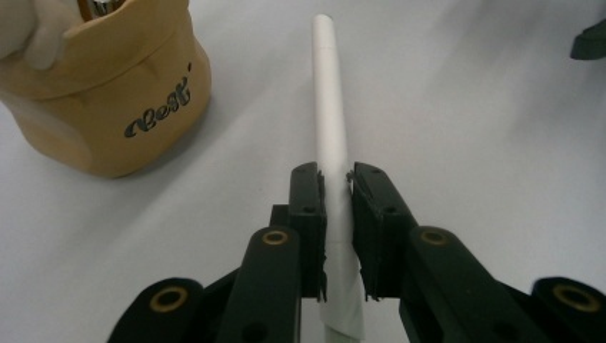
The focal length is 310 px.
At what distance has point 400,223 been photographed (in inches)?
2.93

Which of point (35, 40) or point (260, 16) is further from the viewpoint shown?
point (260, 16)

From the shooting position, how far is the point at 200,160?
15.8 centimetres

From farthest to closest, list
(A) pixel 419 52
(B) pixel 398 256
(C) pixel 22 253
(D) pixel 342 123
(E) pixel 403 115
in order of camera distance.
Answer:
(A) pixel 419 52 → (E) pixel 403 115 → (C) pixel 22 253 → (D) pixel 342 123 → (B) pixel 398 256

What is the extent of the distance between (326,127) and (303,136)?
6.1 centimetres

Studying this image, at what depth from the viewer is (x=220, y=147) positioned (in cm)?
16.2

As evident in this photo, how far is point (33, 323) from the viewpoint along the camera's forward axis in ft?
0.410

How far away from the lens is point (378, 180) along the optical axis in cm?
9.1

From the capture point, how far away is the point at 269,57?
0.188m

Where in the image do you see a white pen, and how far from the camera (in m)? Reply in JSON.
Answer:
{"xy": [330, 122], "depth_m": 0.111}

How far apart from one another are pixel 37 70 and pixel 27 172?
9.0cm

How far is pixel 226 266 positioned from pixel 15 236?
0.094 metres

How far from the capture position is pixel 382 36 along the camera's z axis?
205 millimetres

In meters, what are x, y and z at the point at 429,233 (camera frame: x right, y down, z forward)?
(0.029, 0.014, 0.071)

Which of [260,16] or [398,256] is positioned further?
[260,16]

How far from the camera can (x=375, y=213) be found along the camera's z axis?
0.077 m

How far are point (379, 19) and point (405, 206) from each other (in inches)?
6.93

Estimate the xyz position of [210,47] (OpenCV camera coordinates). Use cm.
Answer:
(-5.6, -7.5, 18.6)
